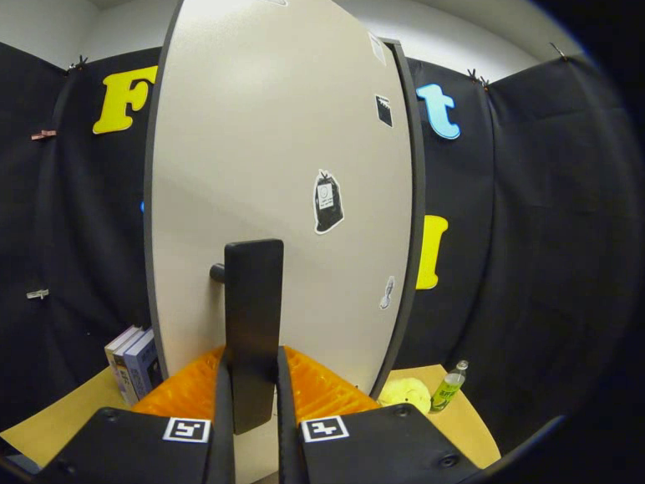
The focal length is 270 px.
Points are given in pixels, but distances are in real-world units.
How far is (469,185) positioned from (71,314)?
1.52m

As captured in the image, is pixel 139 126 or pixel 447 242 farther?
pixel 447 242

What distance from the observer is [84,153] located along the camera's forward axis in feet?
1.98

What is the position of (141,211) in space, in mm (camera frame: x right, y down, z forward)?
(-526, -104, 673)

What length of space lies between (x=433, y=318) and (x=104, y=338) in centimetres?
121.7

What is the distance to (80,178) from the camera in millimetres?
599

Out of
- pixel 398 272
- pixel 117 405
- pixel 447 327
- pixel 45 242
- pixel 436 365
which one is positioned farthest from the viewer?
pixel 447 327

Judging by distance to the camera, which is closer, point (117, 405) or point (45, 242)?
point (117, 405)

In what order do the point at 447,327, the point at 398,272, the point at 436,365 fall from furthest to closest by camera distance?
the point at 447,327, the point at 436,365, the point at 398,272

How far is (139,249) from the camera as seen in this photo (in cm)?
68.4

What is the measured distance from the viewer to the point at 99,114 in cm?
59.2

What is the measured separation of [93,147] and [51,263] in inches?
18.97

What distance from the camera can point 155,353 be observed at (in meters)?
0.50

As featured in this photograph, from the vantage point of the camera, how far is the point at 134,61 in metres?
0.58

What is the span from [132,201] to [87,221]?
182 mm

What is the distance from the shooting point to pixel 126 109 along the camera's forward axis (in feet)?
2.01

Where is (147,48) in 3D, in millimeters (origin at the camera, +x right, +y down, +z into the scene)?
(-565, -808, 584)

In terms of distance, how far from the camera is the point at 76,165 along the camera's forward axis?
0.59m

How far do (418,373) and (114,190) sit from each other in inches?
47.07

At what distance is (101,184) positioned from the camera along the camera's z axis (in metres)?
0.63

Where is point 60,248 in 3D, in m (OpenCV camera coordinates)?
(-0.836, 0.036, 0.587)

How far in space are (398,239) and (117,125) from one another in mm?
892

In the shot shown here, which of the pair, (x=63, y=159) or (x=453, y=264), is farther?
(x=453, y=264)
